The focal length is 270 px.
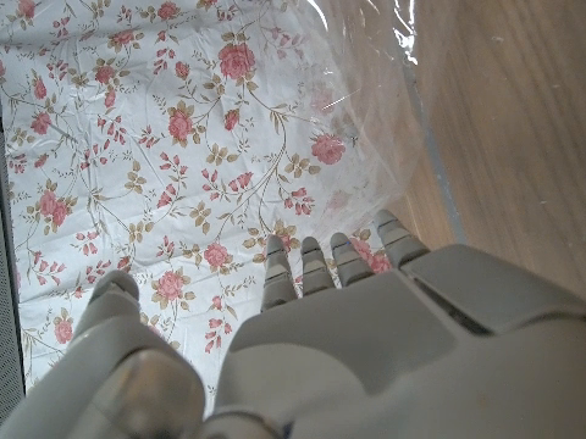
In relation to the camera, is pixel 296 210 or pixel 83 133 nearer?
pixel 296 210

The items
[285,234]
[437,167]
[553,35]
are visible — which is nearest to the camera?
[553,35]

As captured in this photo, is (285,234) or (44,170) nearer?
(285,234)

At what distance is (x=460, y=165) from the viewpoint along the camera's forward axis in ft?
0.715

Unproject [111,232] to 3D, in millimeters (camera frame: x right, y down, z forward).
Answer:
(-423, 28, 604)

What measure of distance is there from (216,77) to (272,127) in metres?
0.173

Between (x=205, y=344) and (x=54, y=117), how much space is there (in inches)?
25.97

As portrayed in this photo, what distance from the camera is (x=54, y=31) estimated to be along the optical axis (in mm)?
712

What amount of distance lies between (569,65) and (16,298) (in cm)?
178.7

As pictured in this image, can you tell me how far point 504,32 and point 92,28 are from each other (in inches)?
36.08

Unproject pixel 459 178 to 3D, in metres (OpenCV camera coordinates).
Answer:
(0.130, -0.029, 0.225)

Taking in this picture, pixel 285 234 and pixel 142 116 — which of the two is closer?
pixel 285 234

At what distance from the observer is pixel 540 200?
15.5 centimetres

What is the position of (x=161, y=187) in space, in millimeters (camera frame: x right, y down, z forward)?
(-300, -67, 601)

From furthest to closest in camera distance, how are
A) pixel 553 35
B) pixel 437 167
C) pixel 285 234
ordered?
pixel 285 234 > pixel 437 167 > pixel 553 35

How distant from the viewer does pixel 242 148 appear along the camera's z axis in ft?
1.927

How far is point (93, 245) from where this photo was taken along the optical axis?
0.606 meters

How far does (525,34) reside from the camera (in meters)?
0.138

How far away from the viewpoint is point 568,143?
13.2 cm

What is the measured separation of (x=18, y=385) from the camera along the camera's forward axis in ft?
3.591

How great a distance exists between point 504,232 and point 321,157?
40.5cm

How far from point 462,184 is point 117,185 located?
663 millimetres

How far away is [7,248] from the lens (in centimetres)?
119.0
